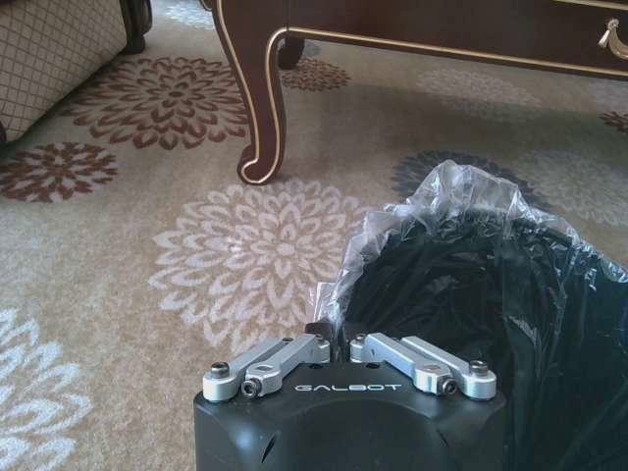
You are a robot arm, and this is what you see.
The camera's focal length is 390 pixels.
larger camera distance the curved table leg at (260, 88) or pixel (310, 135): pixel (310, 135)
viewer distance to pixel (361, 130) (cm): 106.1
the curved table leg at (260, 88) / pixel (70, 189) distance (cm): 42.0
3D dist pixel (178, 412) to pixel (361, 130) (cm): 83.4
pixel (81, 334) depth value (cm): 53.2
